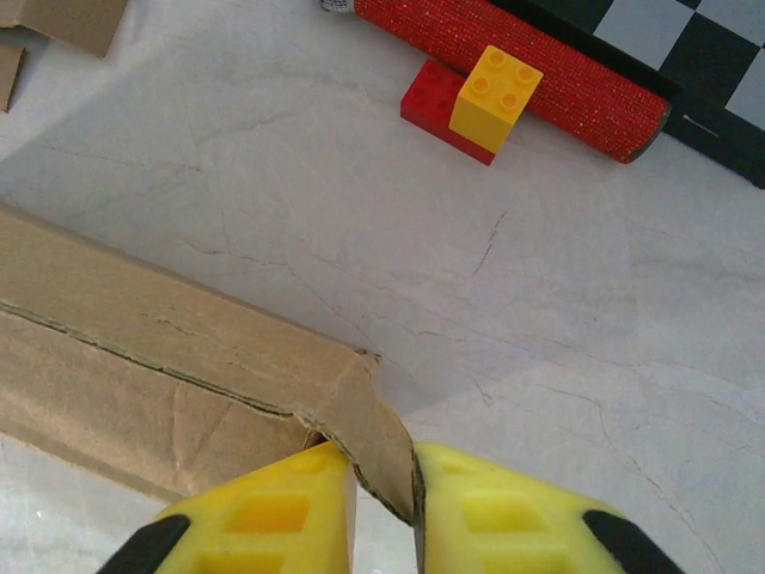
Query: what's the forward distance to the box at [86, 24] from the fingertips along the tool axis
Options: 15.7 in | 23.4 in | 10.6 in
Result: 10.6 in
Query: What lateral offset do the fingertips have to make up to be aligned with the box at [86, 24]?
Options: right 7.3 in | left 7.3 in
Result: left 7.3 in
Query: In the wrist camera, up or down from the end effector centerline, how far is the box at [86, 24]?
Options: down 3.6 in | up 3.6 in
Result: up 3.6 in
